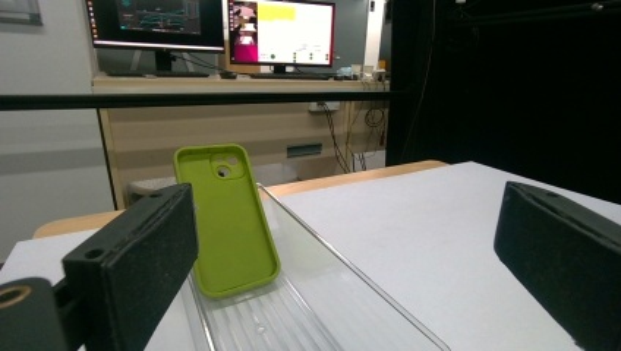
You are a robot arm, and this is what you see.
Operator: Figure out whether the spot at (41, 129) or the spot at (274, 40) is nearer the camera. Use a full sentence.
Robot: Of the spot at (274, 40) and the spot at (41, 129), the lower depth value goes to the spot at (41, 129).
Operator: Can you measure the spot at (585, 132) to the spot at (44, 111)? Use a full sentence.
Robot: Between the spot at (585, 132) and the spot at (44, 111), the distance is 1762 mm.
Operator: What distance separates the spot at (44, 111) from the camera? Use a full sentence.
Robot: The estimated depth of the spot at (44, 111) from the camera is 1105 mm.
